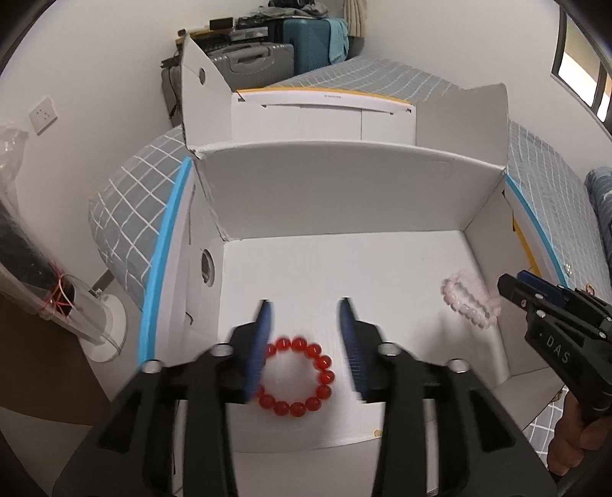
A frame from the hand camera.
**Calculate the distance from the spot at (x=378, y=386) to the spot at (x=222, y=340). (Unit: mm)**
171 mm

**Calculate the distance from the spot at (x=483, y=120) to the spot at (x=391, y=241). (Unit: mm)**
221 mm

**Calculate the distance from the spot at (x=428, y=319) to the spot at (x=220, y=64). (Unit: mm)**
763 mm

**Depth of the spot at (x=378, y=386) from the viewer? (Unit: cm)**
6.4 cm

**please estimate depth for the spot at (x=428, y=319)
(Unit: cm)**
21.6 cm

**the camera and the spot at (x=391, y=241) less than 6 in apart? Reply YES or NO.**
NO

